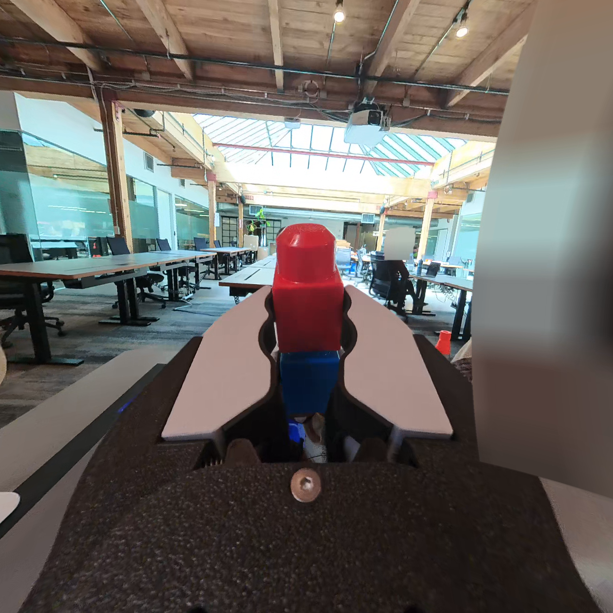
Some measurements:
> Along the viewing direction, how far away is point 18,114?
About 146.1 in
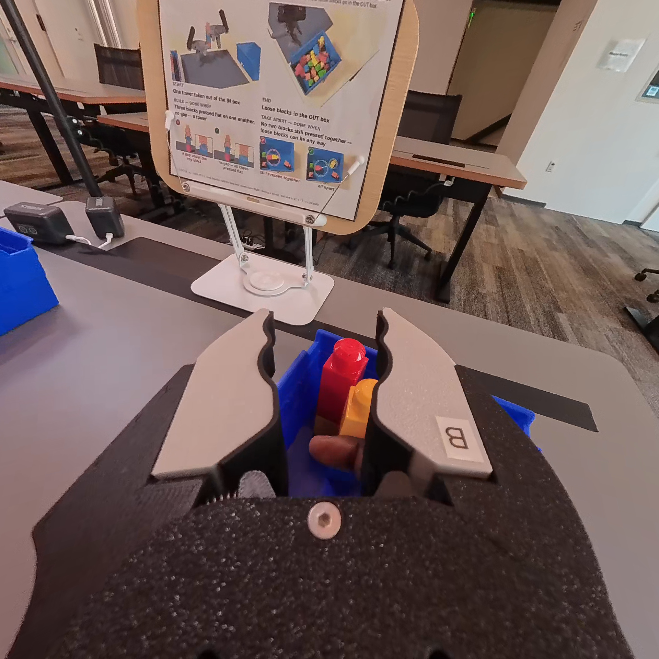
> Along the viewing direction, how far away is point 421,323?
About 19.1 in
